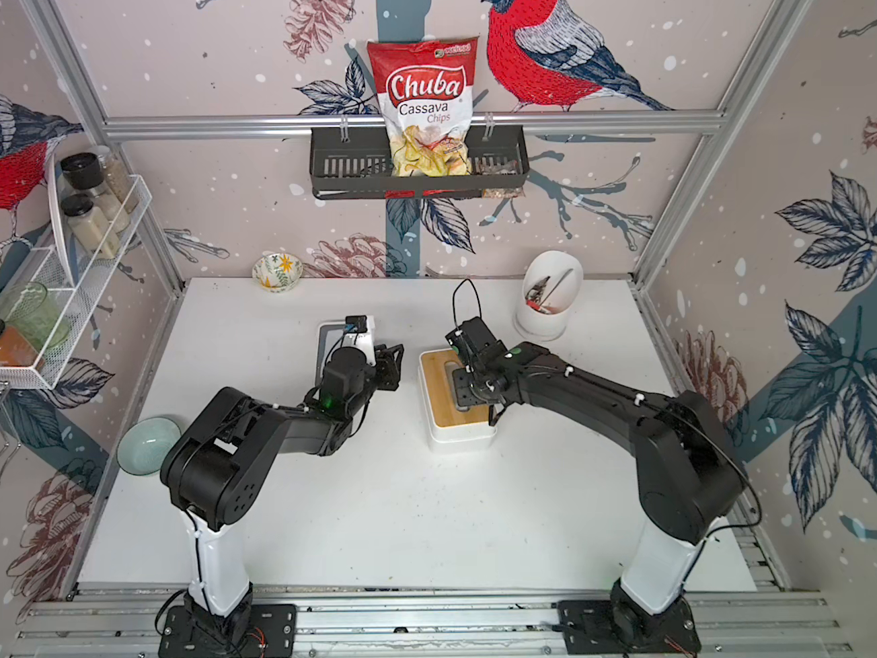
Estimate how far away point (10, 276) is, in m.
0.733
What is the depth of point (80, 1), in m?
0.792
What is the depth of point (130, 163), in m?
1.006
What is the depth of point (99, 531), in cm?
85.9
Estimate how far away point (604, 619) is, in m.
0.745
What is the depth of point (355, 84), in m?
0.926
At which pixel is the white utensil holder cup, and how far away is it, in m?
(553, 283), 1.057 m
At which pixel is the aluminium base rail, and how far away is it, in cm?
(108, 628), 75.7 cm
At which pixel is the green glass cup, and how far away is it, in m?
(27, 309), 0.713 m
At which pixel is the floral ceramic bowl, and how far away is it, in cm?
(276, 272), 122.3 cm
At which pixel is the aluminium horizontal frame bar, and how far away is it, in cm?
(600, 124), 96.1 cm
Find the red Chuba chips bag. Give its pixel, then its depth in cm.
(426, 88), 81.1 cm
